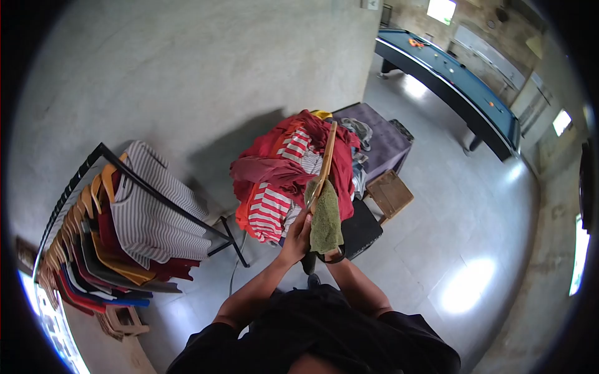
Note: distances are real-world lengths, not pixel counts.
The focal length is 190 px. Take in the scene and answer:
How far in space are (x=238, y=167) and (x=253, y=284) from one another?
1.578 feet

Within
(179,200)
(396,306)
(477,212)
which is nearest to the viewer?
(179,200)

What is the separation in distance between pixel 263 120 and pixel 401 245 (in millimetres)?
1458

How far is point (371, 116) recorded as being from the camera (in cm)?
124.9

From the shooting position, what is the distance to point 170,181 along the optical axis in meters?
0.76

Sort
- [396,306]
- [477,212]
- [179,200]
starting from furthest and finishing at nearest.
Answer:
[477,212] → [396,306] → [179,200]

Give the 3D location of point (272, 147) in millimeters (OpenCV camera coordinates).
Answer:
(-126, -166, 804)

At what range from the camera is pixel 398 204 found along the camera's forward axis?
1098 mm

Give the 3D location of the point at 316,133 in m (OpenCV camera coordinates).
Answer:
(0.063, -0.221, 0.792)

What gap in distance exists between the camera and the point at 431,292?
1203 mm

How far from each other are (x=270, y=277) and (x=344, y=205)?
58.1 cm

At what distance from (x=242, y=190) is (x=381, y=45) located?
2.62 meters

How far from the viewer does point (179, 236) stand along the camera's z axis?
0.73m

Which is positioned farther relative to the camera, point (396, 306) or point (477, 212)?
point (477, 212)

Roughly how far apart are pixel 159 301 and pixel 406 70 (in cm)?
388.7

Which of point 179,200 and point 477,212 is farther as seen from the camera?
point 477,212

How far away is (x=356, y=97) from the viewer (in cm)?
126.6

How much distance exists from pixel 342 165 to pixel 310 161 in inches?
7.32

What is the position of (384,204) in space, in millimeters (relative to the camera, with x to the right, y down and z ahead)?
(512, 112, 1108)

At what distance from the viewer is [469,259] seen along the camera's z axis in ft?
4.10

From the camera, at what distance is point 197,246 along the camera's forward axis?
0.87 metres

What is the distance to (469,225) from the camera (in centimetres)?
143.9
